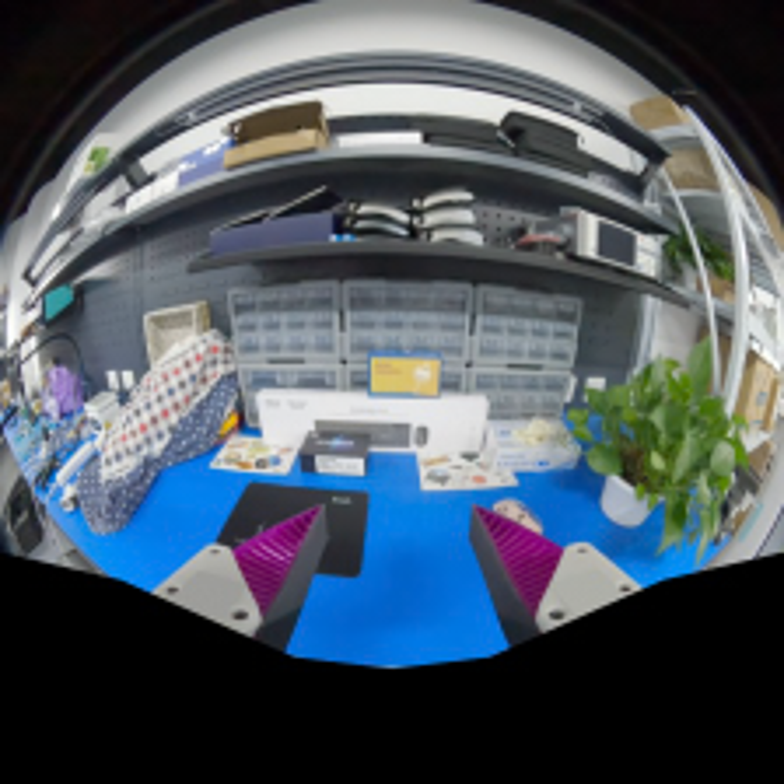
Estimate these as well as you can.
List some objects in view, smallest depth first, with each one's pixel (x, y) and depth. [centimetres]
1. black mouse pad: [260, 505]; 52.8 cm
2. small black box: [323, 453]; 62.2 cm
3. checkered cloth: [180, 379]; 62.6 cm
4. yellow box: [390, 376]; 64.6 cm
5. sticker sheet: [435, 470]; 65.5 cm
6. clear plastic drawer cabinet: [379, 313]; 66.0 cm
7. clear plastic drawer cabinet: [302, 320]; 67.5 cm
8. sticker sheet: [239, 453]; 68.8 cm
9. beige basket: [162, 327]; 82.8 cm

